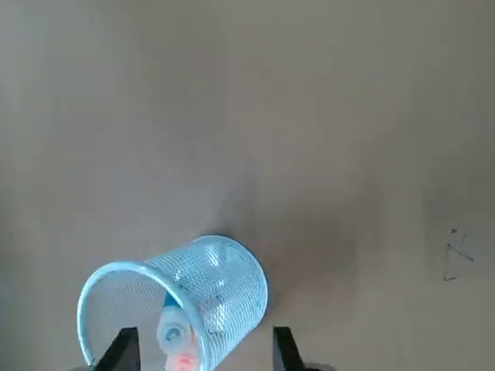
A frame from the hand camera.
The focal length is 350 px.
Tell me the sideways offset of the blue pen at (171, 333) relative to the end effector. Reply in plain English. 2.1 centimeters to the left.
Measured only along the gripper's pointing direction, how far away from the fingertips is the orange pencil at (179, 366)? Reply in plain English. 3.1 centimeters.
Where does the orange pencil at (179, 366) sit, left or right, with respect to the gripper? Reply in plain English. That's left.
How far does the arm still need to advance before the fingertips are even with the blue pen at (171, 333)? Reply in plain English. Roughly 3.1 centimeters ahead of the tips.
